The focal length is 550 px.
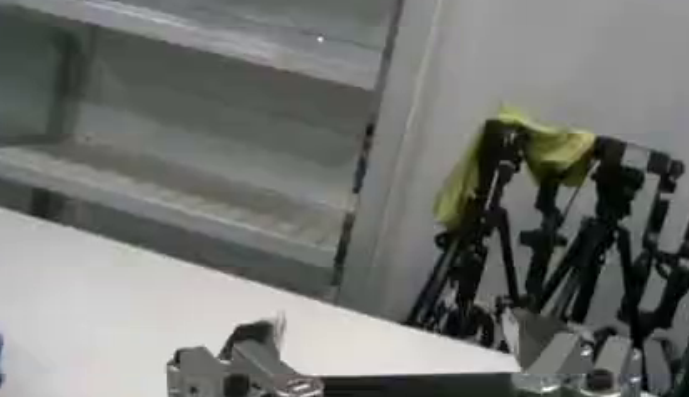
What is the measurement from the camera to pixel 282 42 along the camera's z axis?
1455 mm

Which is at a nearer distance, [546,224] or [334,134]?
[546,224]

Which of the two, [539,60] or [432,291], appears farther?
[539,60]

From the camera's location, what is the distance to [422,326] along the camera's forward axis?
3.751 feet

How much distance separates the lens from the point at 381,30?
1434 millimetres

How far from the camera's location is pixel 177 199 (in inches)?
50.03

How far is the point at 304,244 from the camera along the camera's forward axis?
1115mm

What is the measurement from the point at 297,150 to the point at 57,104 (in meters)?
0.681

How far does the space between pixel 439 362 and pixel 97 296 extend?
35.0 cm

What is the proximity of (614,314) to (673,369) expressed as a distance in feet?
0.554

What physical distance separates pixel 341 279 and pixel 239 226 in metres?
0.262

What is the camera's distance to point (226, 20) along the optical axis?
4.952ft

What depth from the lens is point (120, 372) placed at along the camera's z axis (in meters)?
0.436

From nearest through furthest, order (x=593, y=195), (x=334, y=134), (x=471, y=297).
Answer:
(x=471, y=297)
(x=593, y=195)
(x=334, y=134)

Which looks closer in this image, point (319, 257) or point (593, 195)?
point (319, 257)

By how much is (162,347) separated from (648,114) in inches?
57.42

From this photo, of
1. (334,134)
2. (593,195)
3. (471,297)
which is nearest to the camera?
(471,297)

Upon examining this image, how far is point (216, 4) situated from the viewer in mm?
1518

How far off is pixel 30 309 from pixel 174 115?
1.109m

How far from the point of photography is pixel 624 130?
149.6cm

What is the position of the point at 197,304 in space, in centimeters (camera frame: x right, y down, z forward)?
(-15.2, 11.1, 58.7)

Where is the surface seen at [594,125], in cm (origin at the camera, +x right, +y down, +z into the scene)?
(70.5, -20.4, 150.7)

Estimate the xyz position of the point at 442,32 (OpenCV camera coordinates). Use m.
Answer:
(0.277, -0.463, 1.539)
